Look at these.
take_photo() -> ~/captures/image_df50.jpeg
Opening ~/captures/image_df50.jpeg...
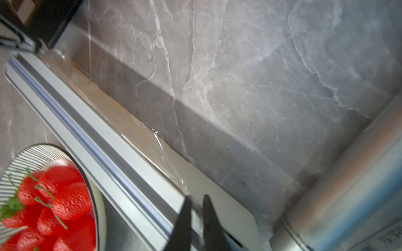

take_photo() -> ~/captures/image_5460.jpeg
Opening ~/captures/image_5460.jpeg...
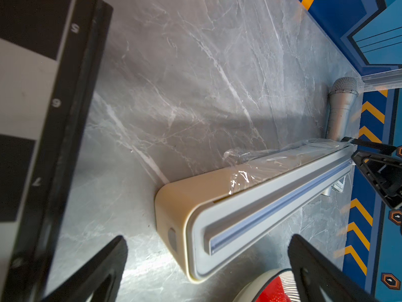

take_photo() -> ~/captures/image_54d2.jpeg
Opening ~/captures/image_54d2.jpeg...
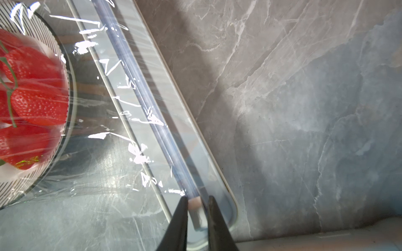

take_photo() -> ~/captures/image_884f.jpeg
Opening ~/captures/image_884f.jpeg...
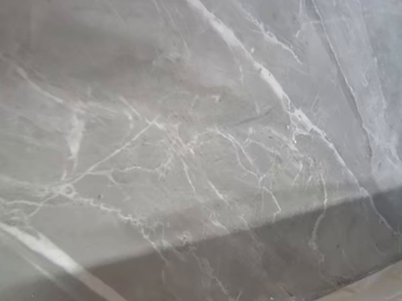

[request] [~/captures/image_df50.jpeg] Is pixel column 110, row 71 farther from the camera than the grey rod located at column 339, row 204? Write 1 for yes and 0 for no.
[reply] 1
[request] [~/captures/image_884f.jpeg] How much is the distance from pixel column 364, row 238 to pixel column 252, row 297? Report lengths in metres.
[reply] 0.101 m
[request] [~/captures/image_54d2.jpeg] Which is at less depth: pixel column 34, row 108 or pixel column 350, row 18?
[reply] Pixel column 34, row 108
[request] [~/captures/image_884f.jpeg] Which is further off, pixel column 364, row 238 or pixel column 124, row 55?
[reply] Pixel column 364, row 238
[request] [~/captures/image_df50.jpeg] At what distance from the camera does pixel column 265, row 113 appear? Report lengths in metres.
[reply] 0.149 m
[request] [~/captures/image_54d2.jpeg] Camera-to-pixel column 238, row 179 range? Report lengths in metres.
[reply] 0.165 m
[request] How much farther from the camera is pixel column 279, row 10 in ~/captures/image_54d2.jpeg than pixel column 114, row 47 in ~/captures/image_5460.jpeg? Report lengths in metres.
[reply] 0.047 m
